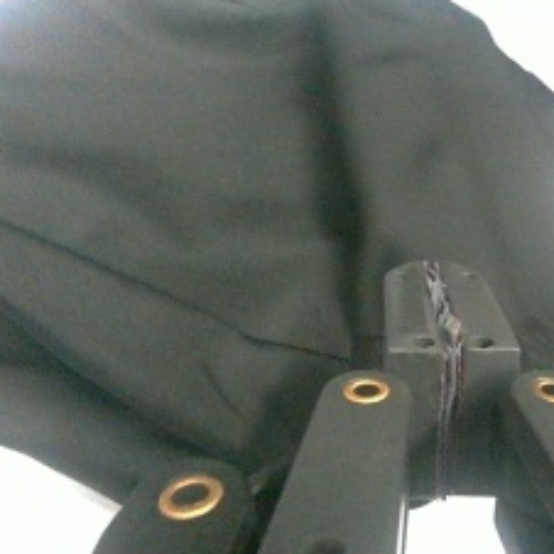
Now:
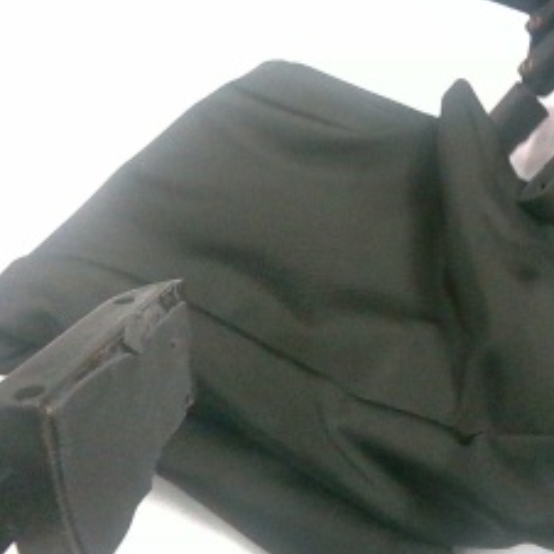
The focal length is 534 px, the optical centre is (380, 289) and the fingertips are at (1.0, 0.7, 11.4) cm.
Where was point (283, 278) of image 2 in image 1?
[155, 190]
